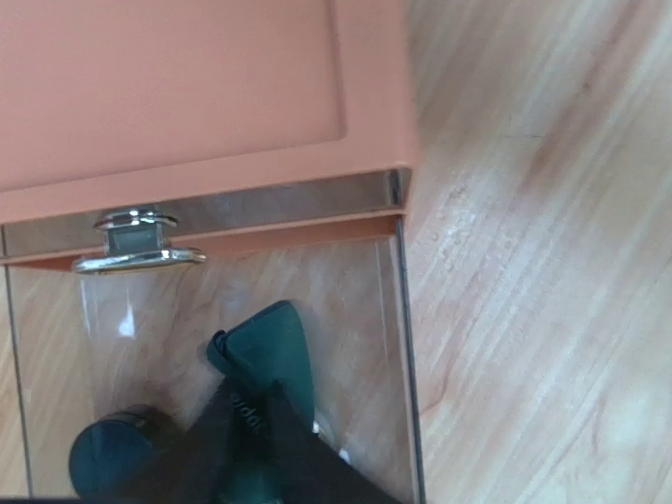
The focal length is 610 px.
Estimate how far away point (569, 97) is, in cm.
26.0
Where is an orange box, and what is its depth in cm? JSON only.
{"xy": [99, 100], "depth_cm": 15.2}
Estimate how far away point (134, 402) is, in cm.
30.6
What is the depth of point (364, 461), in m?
0.28
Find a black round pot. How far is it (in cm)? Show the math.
Location: (117, 453)
Opposite edges: (71, 485), (155, 413)
Apparent size = sqrt((155 - 71)**2 + (485 - 413)**2) = 111 px
Physical size ~ 4.9 cm
Distance = focal length * physical size / apparent size = 610 * 4.9 / 111 = 26.9 cm
